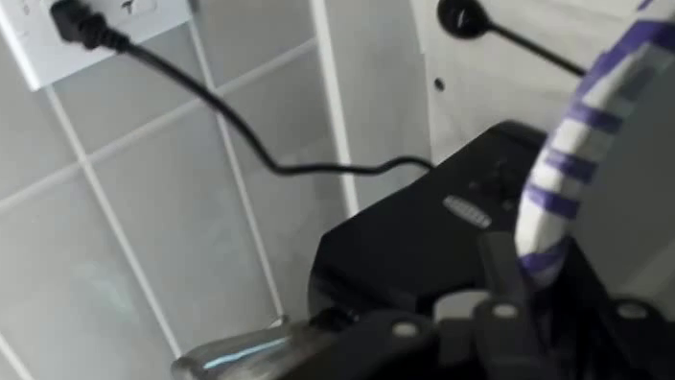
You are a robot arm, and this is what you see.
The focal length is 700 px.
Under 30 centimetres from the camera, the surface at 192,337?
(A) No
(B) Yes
A
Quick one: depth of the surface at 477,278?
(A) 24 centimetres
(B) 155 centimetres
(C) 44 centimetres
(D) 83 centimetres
C
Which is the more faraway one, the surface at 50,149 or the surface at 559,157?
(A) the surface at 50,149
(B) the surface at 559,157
A
